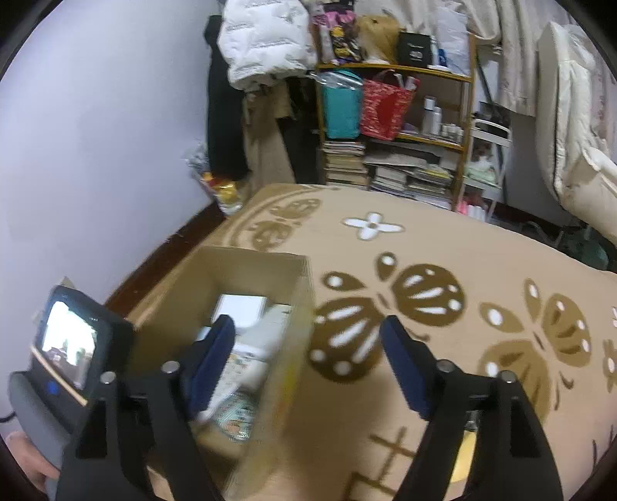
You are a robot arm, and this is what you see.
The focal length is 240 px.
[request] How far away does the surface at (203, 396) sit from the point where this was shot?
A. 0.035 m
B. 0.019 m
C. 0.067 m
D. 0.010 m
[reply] C
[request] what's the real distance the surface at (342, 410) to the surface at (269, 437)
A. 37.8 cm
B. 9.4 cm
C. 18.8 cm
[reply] B
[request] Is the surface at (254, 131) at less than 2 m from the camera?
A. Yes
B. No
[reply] A
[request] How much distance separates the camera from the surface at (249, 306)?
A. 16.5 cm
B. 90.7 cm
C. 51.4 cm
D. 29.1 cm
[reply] D
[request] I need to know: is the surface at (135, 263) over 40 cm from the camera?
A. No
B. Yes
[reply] B
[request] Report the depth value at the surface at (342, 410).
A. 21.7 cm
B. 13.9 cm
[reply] A
